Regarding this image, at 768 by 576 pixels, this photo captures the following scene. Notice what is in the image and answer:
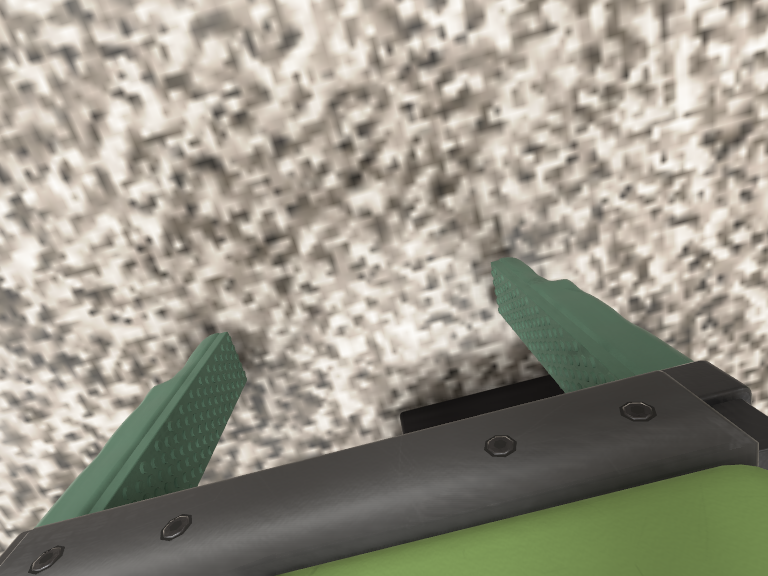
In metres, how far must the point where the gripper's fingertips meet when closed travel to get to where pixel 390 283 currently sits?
0.02

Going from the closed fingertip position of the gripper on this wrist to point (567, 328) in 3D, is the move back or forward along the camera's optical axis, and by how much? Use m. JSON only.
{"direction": "back", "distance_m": 0.070}

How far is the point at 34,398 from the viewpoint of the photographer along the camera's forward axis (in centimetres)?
19.3

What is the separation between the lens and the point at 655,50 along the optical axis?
0.534 feet

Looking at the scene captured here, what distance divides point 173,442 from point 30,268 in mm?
108

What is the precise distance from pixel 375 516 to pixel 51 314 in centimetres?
18.4

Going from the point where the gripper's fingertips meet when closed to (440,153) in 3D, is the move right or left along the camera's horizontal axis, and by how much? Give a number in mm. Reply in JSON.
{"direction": "right", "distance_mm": 30}

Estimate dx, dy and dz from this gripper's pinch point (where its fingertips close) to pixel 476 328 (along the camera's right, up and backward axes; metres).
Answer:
(0.048, -0.003, -0.009)

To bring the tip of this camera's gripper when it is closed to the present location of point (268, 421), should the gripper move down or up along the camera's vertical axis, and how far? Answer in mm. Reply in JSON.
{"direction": "down", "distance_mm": 47}

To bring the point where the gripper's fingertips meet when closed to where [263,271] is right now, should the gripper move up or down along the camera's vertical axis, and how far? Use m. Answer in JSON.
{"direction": "up", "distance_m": 0.021}

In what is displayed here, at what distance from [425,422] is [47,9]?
0.20 m

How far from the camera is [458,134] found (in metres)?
0.17

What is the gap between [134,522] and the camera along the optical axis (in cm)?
7.0

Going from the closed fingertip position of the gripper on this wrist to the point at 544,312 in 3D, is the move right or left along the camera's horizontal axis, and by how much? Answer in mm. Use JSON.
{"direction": "right", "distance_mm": 54}

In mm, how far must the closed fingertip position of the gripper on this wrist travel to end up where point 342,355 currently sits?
21

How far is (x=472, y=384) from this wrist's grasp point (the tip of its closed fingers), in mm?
60

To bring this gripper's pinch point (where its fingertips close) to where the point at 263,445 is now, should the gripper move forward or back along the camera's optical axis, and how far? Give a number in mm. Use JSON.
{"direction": "forward", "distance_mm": 22}

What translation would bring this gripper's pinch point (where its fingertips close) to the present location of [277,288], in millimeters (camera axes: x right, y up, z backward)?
(-36, 14, 2)

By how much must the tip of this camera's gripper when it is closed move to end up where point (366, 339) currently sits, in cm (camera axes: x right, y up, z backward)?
(0.0, -0.8, -0.8)

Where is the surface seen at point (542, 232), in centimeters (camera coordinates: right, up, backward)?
(6.5, 2.3, -18.2)
